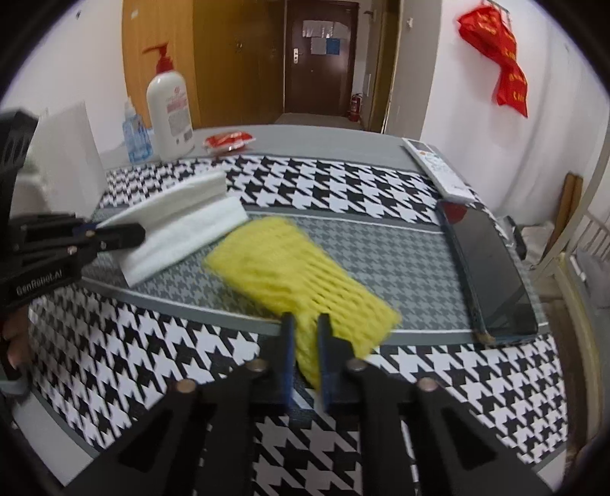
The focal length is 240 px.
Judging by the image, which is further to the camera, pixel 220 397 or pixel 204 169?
pixel 204 169

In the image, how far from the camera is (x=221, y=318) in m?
0.139

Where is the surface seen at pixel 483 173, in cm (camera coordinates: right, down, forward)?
(107.5, -52.2, 103.7)

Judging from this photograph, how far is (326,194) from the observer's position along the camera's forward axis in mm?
235

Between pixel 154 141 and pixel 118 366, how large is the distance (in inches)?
18.75

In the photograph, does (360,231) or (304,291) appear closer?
(304,291)

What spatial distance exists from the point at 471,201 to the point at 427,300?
0.174 metres

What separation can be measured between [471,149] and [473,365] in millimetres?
1361

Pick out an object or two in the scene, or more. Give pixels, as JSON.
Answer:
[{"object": "yellow foam net", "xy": [300, 267]}]

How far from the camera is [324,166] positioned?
280 mm

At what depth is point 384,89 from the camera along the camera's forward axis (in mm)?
1899

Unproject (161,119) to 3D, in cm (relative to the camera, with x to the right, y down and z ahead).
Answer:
(-20.7, -20.3, 24.4)

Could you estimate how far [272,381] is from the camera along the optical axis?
0.074m

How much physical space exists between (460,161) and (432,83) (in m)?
0.482

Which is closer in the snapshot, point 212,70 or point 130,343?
point 130,343

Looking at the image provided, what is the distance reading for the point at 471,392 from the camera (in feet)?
0.337

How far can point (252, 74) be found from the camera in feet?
5.586

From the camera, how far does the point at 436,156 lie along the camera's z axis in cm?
30.1
